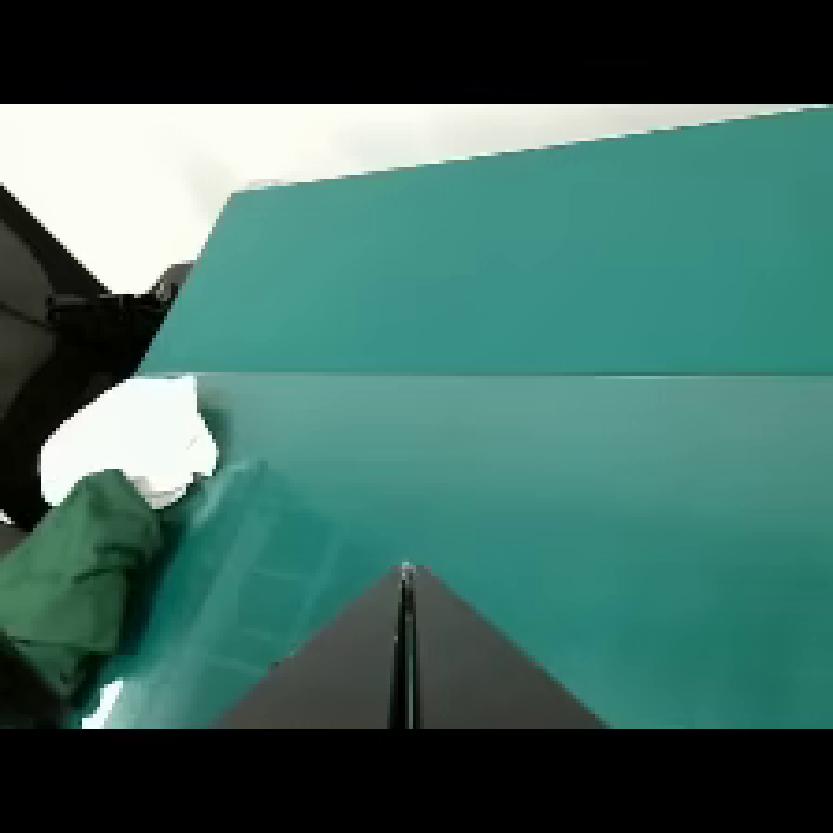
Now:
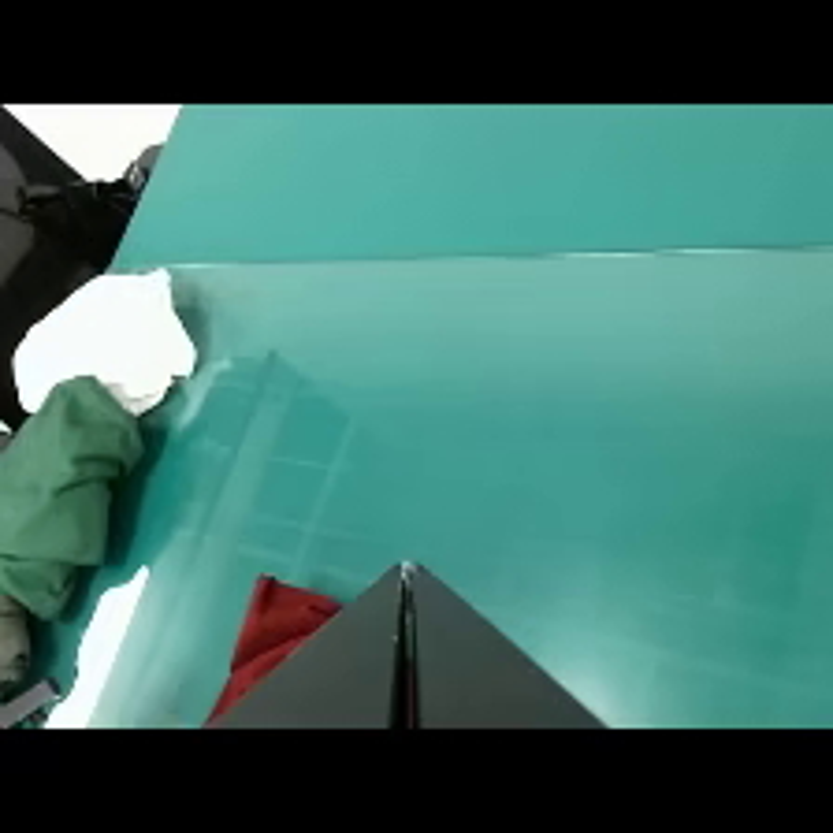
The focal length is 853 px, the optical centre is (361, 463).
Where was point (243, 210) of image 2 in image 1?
[269, 324]
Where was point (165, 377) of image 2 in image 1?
[187, 474]
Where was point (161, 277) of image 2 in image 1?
[189, 381]
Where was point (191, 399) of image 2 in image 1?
[209, 498]
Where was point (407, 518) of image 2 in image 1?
hidden
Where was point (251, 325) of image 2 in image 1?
[272, 428]
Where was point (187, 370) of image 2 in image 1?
[210, 467]
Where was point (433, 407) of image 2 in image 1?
[446, 510]
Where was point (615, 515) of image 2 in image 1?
[620, 615]
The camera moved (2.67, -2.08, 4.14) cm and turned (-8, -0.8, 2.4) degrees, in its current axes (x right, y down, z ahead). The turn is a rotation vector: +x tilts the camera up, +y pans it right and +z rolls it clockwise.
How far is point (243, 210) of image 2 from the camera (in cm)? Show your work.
Same point in image 1: (269, 324)
Lens distortion: small
Corrected for the turn = (269, 324) rotated by (8, 0.8, -2.4) degrees = (270, 202)
Disparity in x = 270 - 243 = 27 px
Pixels from centre = 270 - 361 = -91 px
Depth = (focal length * move right - pixels from centre * move ahead) / disparity = (853 * 2.67 - (-91) * 4.14) / 27 = (2277.51 - (-376.74)) / 27 = 2654.25 / 27 = 98.3 cm
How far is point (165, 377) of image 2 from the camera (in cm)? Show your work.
Same point in image 1: (187, 474)
Lens distortion: small
Corrected for the turn = (187, 474) rotated by (8, 0.8, -2.4) degrees = (196, 362)
Disparity in x = 196 - 165 = 31 px
Pixels from centre = 196 - 361 = -165 px
Depth = (focal length * move right - pixels from centre * move ahead) / disparity = (853 * 2.67 - (-165) * 4.14) / 31 = (2277.51 - (-683.1)) / 31 = 2960.61 / 31 = 95.5 cm
